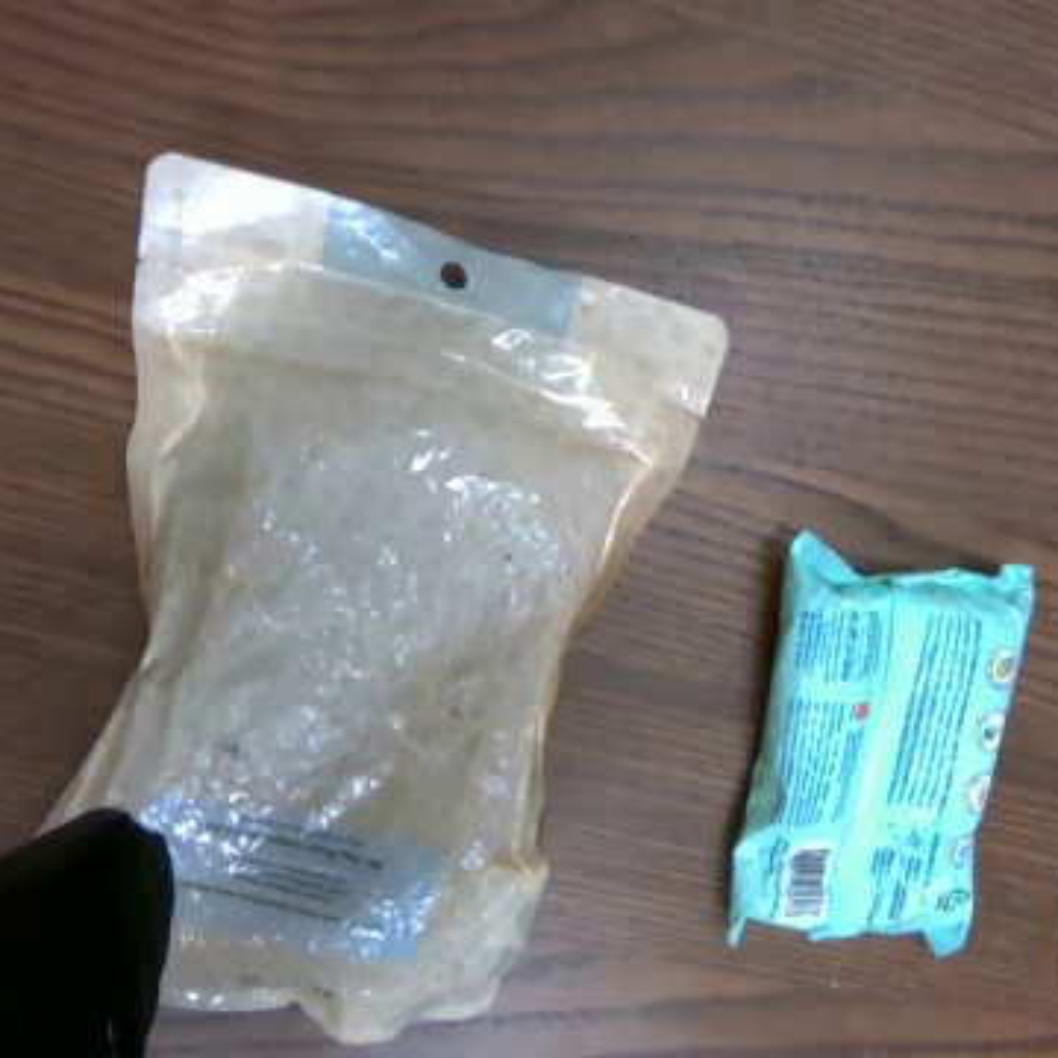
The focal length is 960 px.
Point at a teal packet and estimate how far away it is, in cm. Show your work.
Position in the image: (903, 642)
Endpoints: (846, 935), (912, 574)
Size in the image = √((912 − 846)² + (935 − 574)²) = 367 px
Physical size ≈ 11.7 cm
Distance = focal length × physical size ÷ size in the image = 960 × 11.7 ÷ 367 = 30.6 cm
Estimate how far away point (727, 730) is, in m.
0.30
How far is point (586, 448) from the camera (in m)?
0.27
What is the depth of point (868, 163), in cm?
29.5
